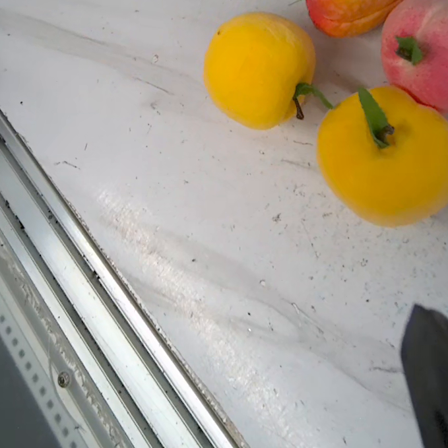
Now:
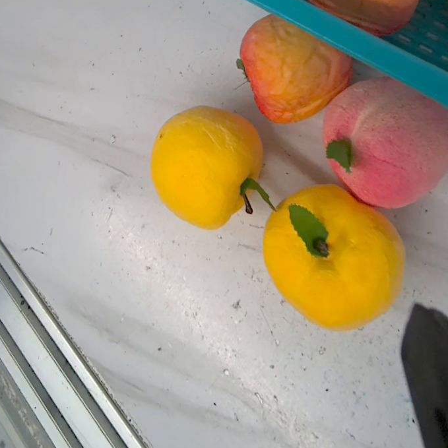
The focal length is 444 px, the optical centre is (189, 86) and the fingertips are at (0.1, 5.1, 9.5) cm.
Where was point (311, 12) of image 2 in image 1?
out of view
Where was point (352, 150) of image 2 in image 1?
[419, 45]
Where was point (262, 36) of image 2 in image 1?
out of view
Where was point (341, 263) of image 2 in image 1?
[402, 153]
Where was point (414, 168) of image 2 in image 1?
out of view
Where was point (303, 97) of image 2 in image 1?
[365, 3]
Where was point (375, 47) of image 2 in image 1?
out of view
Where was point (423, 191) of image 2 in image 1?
out of view
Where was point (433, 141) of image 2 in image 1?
out of view
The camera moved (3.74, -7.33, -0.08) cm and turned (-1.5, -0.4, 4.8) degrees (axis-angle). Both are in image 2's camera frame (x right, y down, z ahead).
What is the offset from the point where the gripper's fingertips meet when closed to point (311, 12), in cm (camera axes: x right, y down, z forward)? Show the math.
Match in image 1: out of view, so can't triangulate
Estimated depth ≈ 24.1 cm
Right of the camera ≈ 6.6 cm
Down from the camera ≈ -3.7 cm
From the fingertips = (right, down, depth) - fingertips = (6.6, -3.7, 24.1) - (0.1, 5.1, 9.5) = (6.5, -8.8, 14.6) cm
Between the fingers? no
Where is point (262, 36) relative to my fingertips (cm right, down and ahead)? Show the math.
Match in image 1: out of view, so can't triangulate
Estimated depth ≈ 29.2 cm
Right of the camera ≈ 4.8 cm
Down from the camera ≈ -3.1 cm
From the fingertips = (right, down, depth) - fingertips = (4.8, -3.1, 29.2) - (0.1, 5.1, 9.5) = (4.7, -8.2, 19.7) cm
Between the fingers? no
